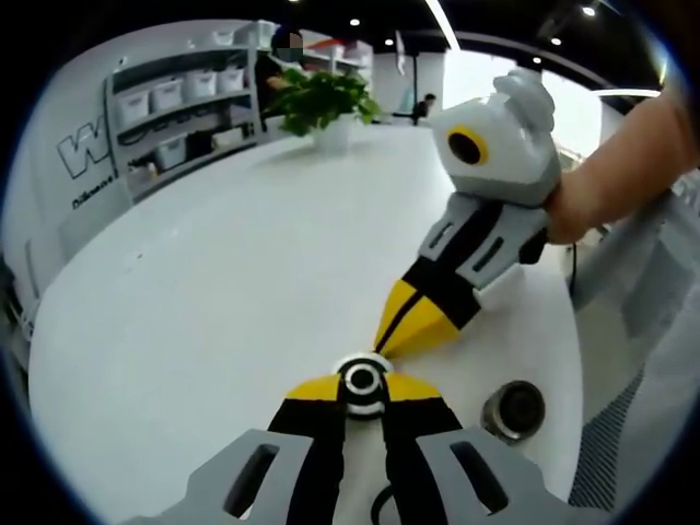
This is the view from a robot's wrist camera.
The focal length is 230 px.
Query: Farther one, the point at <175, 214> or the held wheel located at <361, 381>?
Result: point at <175, 214>
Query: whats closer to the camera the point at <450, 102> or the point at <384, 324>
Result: point at <384, 324>
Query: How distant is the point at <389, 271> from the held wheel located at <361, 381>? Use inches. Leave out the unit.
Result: 4.9
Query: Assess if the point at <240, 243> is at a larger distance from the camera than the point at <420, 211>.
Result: No
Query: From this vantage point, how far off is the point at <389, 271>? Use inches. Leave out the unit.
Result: 8.7
